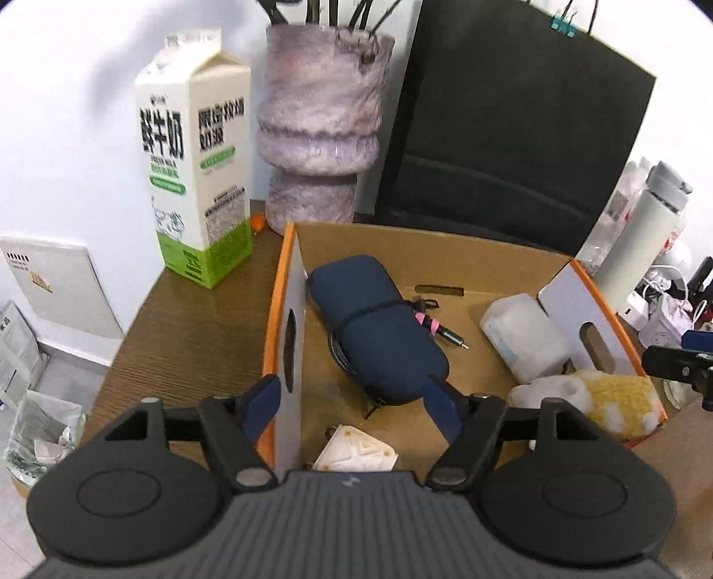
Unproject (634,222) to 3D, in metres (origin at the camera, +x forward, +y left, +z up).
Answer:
(0.299, -0.355, 0.095)

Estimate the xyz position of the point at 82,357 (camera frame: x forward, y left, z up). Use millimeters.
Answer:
(859, 929, -203)

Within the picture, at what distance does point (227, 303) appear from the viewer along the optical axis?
292 millimetres

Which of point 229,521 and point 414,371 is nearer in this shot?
point 229,521

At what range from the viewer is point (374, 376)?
224 mm

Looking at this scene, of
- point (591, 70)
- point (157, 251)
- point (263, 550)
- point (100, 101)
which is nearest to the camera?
point (263, 550)

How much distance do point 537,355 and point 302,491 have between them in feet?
0.871

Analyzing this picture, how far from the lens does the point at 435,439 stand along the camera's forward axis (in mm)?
229

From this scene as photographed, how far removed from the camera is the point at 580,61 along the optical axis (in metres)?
0.203

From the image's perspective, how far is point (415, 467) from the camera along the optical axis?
213 mm

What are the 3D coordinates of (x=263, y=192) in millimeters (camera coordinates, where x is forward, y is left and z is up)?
(414, 117, 140)

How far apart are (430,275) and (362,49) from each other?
0.226 m

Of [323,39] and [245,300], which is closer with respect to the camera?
[323,39]

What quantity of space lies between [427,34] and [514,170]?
0.524 ft

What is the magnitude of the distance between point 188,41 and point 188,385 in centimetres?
26.2

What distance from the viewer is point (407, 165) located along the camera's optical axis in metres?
0.298

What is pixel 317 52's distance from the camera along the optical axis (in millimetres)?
215

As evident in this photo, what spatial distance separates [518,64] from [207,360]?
14.83 inches

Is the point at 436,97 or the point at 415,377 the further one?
the point at 436,97

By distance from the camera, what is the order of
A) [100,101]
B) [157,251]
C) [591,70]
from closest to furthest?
[591,70]
[100,101]
[157,251]

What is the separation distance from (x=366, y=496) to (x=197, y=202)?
0.245 metres

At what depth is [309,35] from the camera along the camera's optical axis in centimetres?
20.5

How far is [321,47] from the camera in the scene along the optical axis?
0.696 feet
